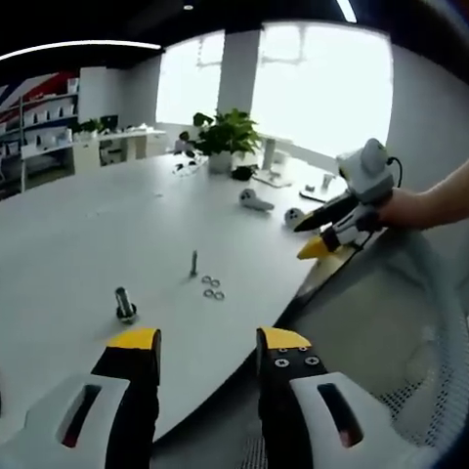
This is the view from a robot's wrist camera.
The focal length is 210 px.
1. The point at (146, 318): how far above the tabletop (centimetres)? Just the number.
0.0
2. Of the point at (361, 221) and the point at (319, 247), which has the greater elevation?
point at (361, 221)
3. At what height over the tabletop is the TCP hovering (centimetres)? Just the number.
18.5
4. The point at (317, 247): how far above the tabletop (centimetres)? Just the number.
15.6
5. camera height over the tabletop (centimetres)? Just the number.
29.6
